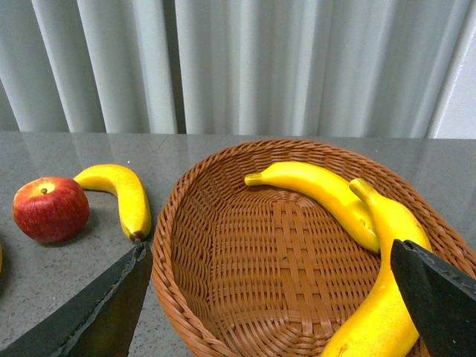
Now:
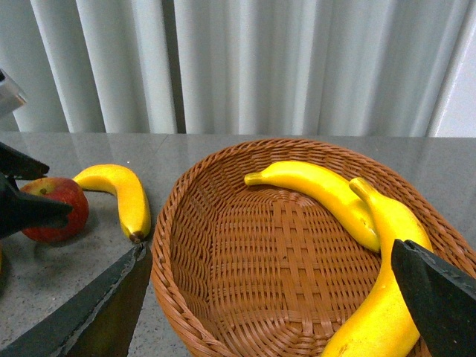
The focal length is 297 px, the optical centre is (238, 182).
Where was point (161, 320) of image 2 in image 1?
[161, 319]
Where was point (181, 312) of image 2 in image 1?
[182, 311]
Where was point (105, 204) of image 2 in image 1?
[105, 203]
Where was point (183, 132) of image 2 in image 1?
[183, 132]
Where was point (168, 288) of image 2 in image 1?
[169, 288]
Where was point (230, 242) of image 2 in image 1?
[230, 242]
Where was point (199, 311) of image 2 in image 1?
[200, 310]
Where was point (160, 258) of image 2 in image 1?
[160, 258]
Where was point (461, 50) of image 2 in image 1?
[461, 52]
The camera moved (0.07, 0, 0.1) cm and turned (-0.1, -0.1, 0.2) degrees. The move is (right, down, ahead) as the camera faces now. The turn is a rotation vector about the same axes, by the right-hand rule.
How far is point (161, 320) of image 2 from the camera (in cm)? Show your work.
Match in image 1: (161, 319)
Lens distortion: small
Without the rotation = (161, 319) rotated by (0.1, 0.1, -0.2) degrees = (162, 319)
Parallax in x = 162 − 161 = 1 px, too small to triangulate
Estimated depth ≈ 24.9 cm
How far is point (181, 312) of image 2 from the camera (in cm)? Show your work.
Match in image 1: (182, 311)
Lens distortion: small
Without the rotation = (182, 311) rotated by (0.1, 0.1, -0.2) degrees = (183, 311)
Parallax in x = 183 − 181 = 2 px, too small to triangulate
Estimated depth ≈ 17.8 cm
